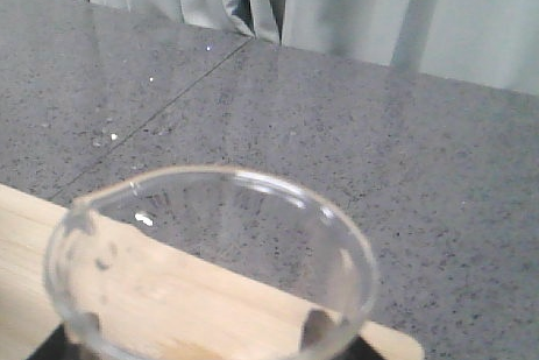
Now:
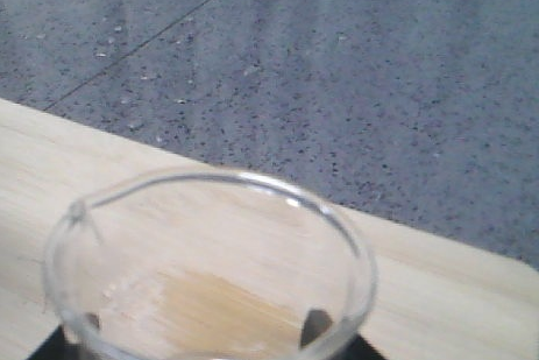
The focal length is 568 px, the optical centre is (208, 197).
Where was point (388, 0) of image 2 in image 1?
[331, 97]
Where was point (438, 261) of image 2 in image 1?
hidden
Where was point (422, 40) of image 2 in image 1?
[355, 137]
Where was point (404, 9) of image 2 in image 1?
[343, 107]
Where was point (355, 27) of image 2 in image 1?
[303, 123]
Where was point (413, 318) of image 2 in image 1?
out of view
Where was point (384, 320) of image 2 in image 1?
out of view
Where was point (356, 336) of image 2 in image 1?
on the gripper
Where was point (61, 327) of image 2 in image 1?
on the gripper
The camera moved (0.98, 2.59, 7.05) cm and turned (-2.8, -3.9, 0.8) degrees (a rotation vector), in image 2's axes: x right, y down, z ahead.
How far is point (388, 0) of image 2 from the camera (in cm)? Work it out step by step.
Same point in image 1: (331, 97)
Lens distortion: small
With the camera's turn undone = (331, 97) rotated by (2.8, 3.9, -0.8) degrees = (372, 64)
Parallax in y = 64 - 0 = 64 px
Pixels from centre = 64 - 197 = -133 px
Depth = (focal length × move down - pixels from centre × move ahead) / parallax = (568 × 2.59 - (-133) × 7.05) / 64 = (1471.12 - (-937.65)) / 64 = 2408.77 / 64 = 37.6 cm
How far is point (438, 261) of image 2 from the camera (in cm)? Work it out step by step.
Same point in image 1: hidden, so can't triangulate
Depth ≈ 16.8 cm
